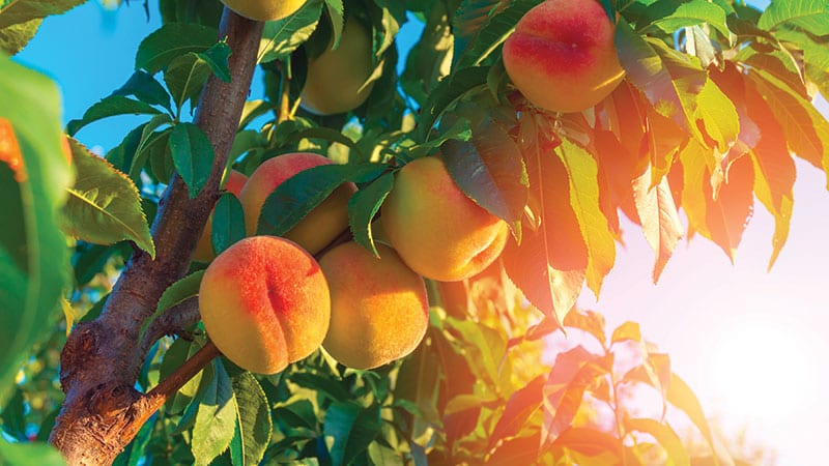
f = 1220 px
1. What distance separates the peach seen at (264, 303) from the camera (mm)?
646mm
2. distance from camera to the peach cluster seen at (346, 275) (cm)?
69.5cm
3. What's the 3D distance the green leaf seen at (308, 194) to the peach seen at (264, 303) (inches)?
3.3in
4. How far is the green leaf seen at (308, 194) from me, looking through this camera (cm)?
70.2cm
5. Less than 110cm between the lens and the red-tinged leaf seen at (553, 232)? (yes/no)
Yes
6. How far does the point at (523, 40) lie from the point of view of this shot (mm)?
682mm
